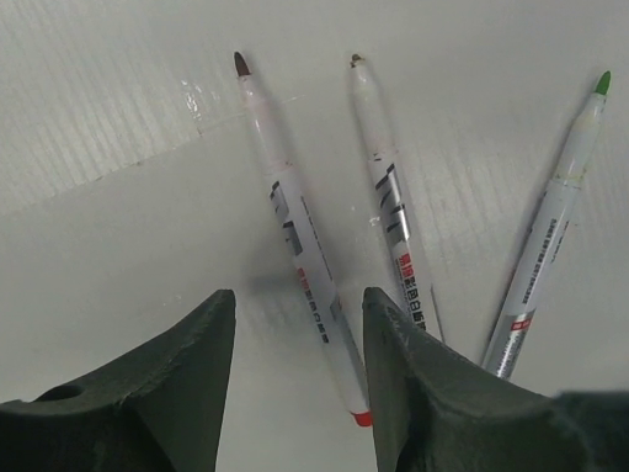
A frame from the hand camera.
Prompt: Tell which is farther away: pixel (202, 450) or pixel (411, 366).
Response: pixel (202, 450)

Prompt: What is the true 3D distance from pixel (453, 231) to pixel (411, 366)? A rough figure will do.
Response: 0.09 m

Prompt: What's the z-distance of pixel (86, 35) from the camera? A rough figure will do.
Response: 0.13 m

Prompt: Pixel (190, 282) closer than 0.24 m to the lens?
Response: yes

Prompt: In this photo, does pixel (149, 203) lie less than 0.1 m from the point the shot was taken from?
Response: no

